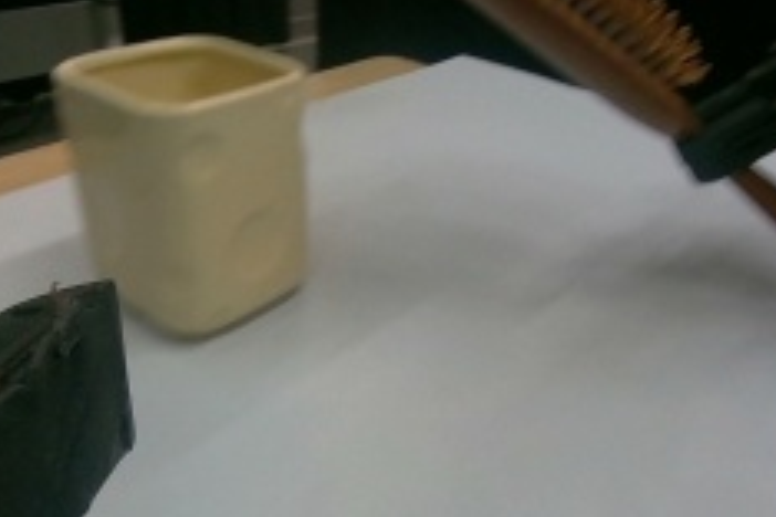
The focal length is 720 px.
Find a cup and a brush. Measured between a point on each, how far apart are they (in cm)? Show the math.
Cup: at (187, 177), depth ≈ 27.5 cm
Brush: at (588, 11), depth ≈ 29.3 cm
Offset across the image ≈ 17.3 cm
Depth offset = 29.3 − 27.5 = 1.8 cm
Distance = √(offset across the image² + depth offset²) = √(17.3² + 1.8²) = 17.4 cm
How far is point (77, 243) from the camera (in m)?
0.39
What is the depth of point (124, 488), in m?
0.25
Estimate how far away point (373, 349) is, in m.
0.33
